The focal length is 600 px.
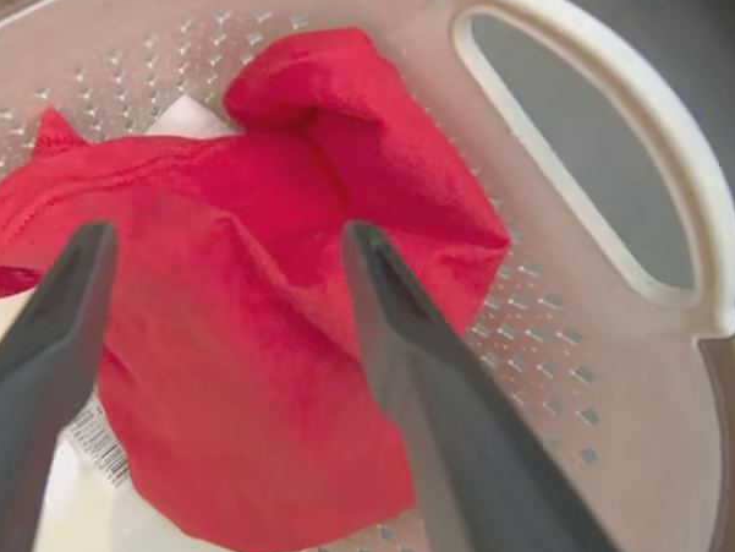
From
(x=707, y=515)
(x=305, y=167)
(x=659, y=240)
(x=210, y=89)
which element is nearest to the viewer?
(x=707, y=515)

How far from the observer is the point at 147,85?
0.657ft

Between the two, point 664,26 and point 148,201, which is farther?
point 664,26

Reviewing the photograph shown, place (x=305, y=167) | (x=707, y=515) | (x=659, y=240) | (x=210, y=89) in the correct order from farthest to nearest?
(x=659, y=240) > (x=210, y=89) > (x=305, y=167) > (x=707, y=515)

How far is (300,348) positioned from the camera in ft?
0.61

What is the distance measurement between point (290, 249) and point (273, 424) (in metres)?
0.06

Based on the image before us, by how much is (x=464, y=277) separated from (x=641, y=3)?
0.27 m

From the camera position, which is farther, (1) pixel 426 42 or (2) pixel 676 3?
(2) pixel 676 3

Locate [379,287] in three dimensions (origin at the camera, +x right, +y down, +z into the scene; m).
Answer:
(0.002, 0.001, 0.089)

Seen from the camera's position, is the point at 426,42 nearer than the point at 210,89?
Yes

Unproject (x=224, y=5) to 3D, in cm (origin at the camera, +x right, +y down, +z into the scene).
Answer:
(-4.4, -8.6, 17.7)

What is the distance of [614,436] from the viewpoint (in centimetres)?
19.3

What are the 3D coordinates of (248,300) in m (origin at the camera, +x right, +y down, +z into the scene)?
(-0.035, 0.007, 0.177)

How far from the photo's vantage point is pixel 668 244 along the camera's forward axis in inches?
14.19

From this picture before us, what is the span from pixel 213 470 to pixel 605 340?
0.429ft

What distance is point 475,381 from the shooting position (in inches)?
2.97

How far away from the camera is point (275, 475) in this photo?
7.97 inches

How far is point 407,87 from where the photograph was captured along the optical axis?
183 mm

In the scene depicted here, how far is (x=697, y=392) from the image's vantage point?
0.575 ft

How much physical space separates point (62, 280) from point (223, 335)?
0.10 m

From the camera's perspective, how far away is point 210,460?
0.21 metres

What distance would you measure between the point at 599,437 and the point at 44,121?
0.20m

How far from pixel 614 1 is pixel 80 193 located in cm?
32.7
